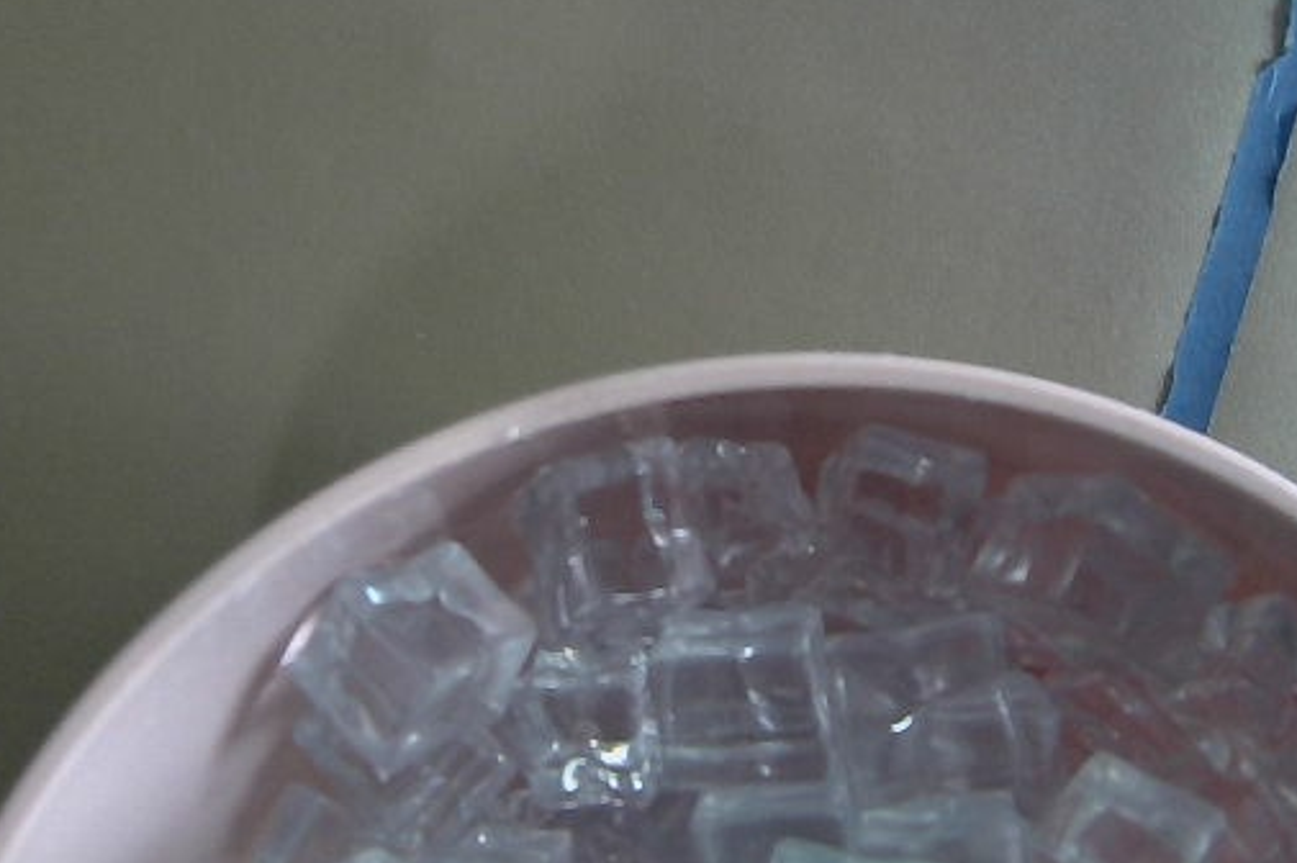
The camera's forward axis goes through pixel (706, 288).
Relative to the camera, what is the 3D location of the ice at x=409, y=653? Give three values in centimeters along the axes x right, y down, z forward.
=> -4.1, 5.1, 16.5
